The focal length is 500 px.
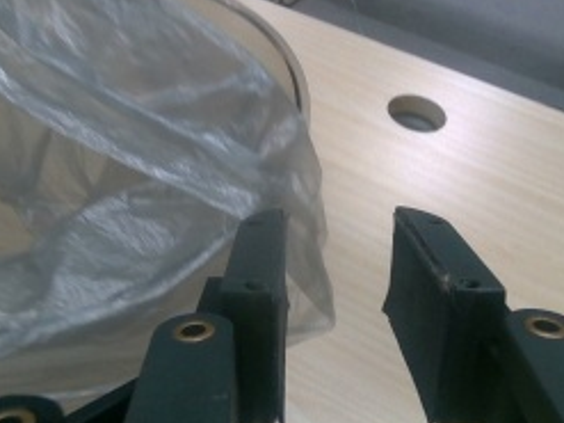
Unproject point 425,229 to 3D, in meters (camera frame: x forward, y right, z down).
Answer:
(0.094, 0.027, 0.003)

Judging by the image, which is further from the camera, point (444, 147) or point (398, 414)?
point (444, 147)

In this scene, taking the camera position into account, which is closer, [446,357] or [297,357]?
[446,357]

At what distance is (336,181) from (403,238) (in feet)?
0.849

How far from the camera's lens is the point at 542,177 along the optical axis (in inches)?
14.84

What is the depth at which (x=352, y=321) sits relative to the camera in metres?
0.283

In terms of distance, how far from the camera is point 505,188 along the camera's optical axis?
1.200 feet

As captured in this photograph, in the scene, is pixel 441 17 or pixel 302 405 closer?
pixel 302 405

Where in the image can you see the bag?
[97,168]

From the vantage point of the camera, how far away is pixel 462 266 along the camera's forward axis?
80 millimetres

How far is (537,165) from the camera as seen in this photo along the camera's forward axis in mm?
386

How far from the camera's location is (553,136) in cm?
41.4

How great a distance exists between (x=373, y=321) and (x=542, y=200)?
174 mm

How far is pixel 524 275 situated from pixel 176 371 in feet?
0.997

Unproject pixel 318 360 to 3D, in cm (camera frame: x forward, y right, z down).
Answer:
(26.7, 2.0, 8.0)

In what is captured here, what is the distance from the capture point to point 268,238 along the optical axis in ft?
0.308

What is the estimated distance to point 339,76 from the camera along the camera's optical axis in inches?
17.44

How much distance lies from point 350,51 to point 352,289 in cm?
26.5
